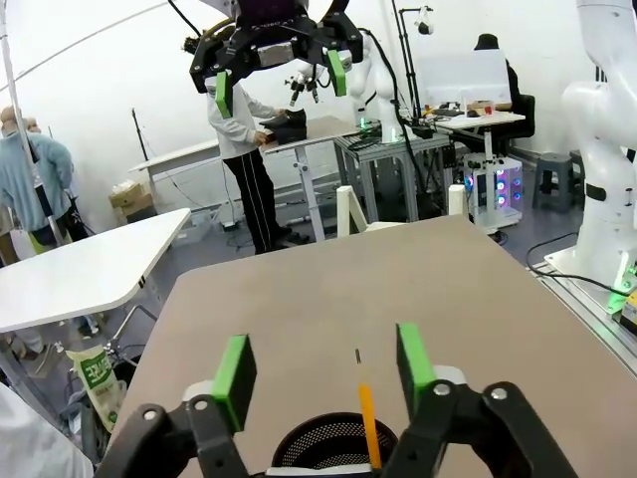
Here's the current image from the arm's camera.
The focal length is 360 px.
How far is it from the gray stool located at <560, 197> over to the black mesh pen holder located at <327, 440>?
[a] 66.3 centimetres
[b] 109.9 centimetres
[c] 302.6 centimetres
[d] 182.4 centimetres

c

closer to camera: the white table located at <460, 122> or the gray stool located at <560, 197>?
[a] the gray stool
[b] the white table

b

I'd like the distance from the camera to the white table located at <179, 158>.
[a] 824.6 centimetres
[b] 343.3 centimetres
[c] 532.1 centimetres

b

